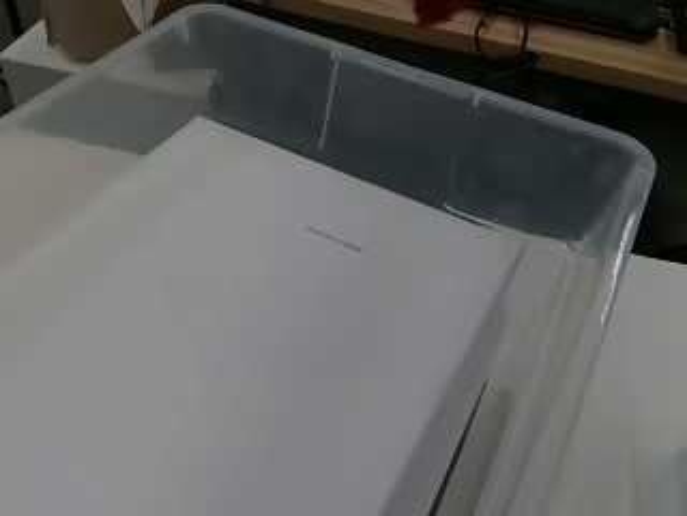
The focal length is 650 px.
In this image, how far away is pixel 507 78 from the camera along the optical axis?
1.011 metres

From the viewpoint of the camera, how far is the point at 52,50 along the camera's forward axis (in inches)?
49.29

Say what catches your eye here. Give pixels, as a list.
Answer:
- white sheet (247,323)
